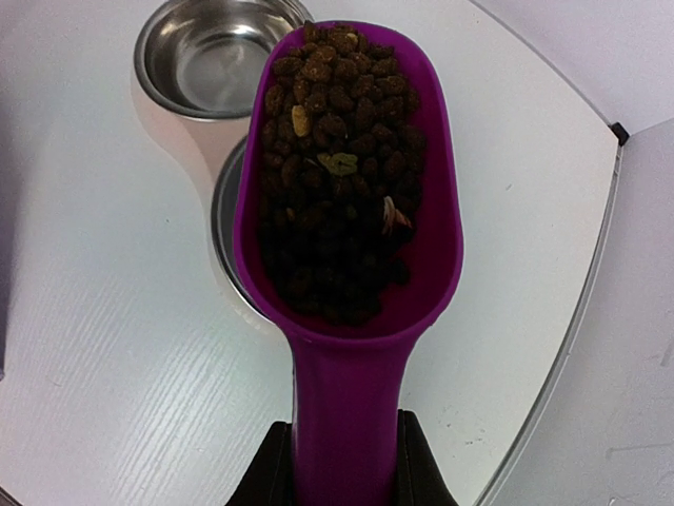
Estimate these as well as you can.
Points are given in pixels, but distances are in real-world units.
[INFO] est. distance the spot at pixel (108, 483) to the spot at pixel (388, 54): 34.2 cm
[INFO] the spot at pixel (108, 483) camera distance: 21.7 cm
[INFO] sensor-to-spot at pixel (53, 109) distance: 23.6 cm
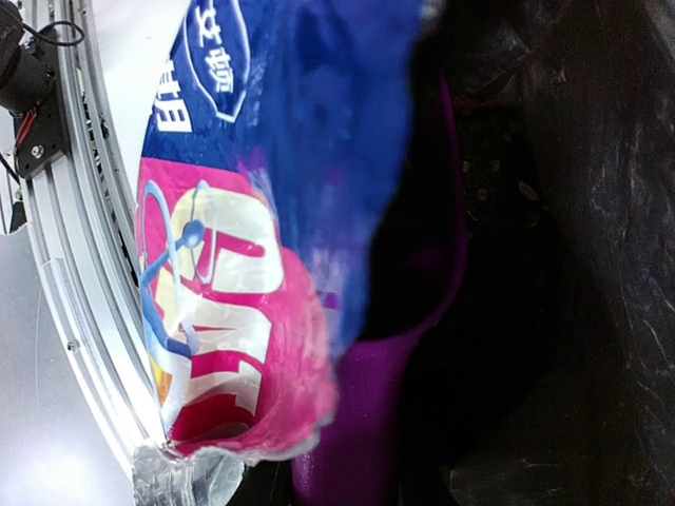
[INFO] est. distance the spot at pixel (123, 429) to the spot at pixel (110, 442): 2.5 cm
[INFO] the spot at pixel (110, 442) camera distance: 26.7 cm
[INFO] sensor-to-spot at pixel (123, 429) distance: 26.9 cm
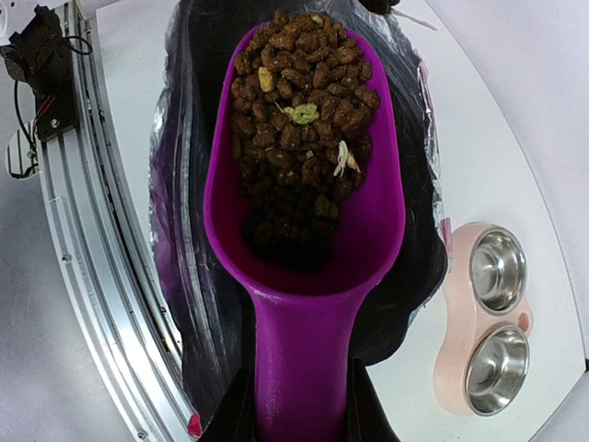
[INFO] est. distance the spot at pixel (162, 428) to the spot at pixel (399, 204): 39.4 cm
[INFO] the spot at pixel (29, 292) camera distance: 31.4 cm
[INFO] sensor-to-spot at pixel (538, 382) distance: 42.5 cm
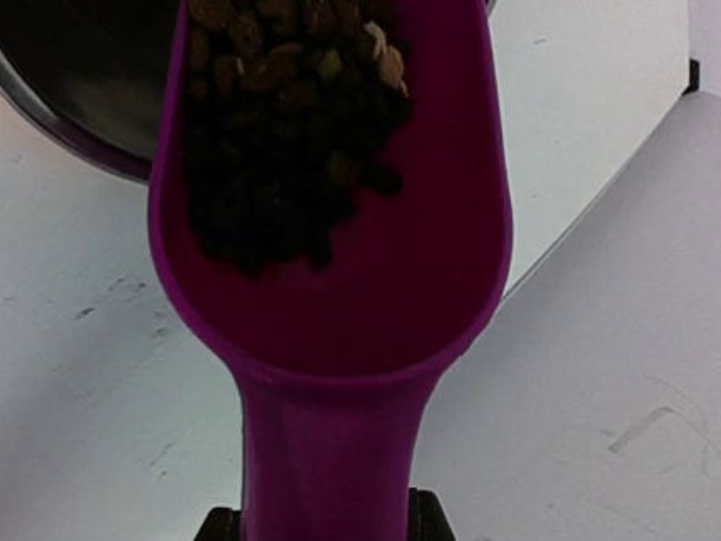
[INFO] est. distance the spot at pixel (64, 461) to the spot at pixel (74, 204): 10.8 cm
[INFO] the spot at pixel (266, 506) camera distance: 7.0 cm
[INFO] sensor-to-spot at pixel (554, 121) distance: 30.0 cm
